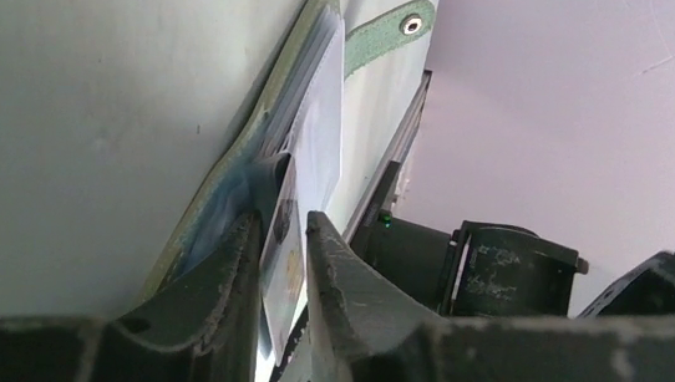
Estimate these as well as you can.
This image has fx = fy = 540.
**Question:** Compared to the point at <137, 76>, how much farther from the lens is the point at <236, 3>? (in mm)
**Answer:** 26mm

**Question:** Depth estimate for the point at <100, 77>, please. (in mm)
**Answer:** 76mm

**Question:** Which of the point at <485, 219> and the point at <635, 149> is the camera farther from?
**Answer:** The point at <485, 219>

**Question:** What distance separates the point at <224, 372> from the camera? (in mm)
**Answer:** 66mm

